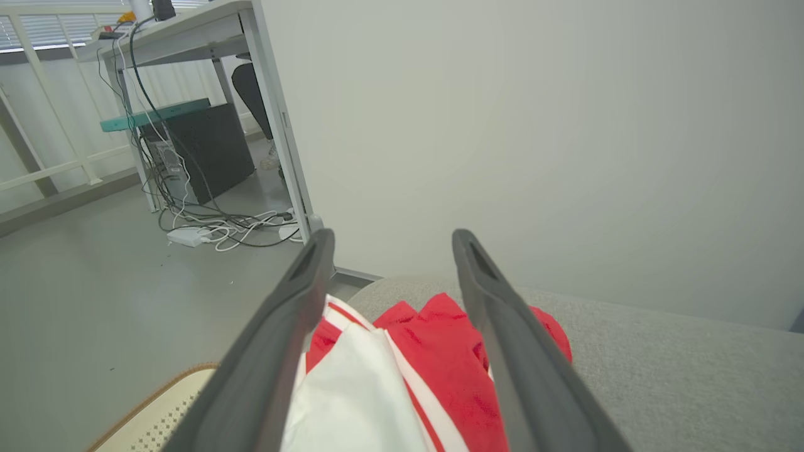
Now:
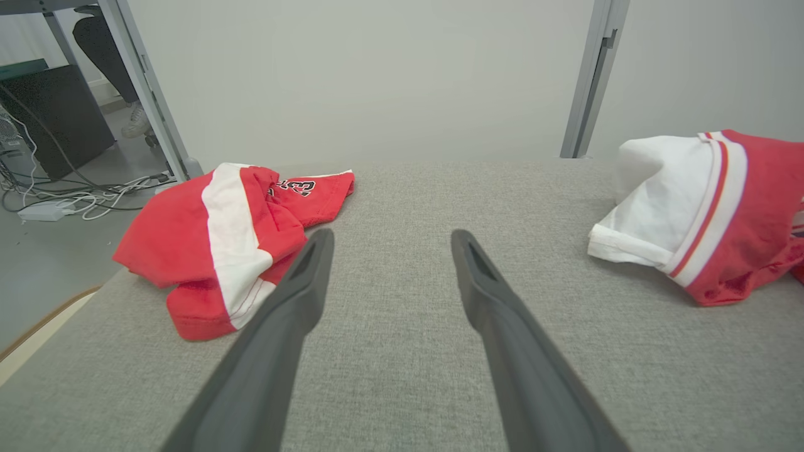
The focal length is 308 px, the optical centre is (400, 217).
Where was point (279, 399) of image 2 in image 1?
on the gripper
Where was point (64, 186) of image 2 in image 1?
[207, 211]
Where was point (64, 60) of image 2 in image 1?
[224, 99]
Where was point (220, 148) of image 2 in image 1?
[344, 210]
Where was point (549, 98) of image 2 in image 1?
out of view
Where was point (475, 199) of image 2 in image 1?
out of view
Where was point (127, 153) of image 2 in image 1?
[263, 183]
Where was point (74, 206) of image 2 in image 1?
[211, 235]
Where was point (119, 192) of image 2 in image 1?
[249, 227]
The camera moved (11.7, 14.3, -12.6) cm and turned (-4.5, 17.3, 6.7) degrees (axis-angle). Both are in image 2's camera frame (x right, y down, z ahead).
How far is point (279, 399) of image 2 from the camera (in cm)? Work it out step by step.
In image 1: it moves with the camera, so can't triangulate
Depth ~ 6.3 cm
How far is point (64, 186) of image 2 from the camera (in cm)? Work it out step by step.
In image 1: (207, 211)
Lens distortion: too large to triangulate
Depth ~ 131.7 cm
